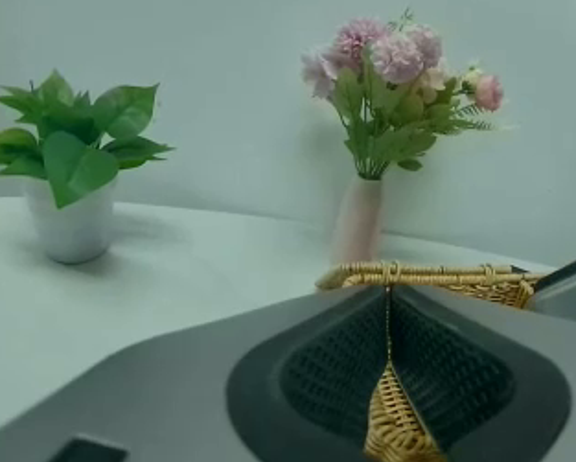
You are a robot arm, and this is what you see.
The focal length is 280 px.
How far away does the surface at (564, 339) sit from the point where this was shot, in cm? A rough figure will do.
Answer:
5 cm.
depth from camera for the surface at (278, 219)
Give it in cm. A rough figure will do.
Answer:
48 cm.
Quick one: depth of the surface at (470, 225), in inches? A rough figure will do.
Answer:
18 in.
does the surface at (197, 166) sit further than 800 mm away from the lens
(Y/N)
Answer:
N.
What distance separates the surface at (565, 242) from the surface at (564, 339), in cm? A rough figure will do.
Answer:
73 cm.
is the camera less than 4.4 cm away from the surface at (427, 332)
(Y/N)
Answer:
N.
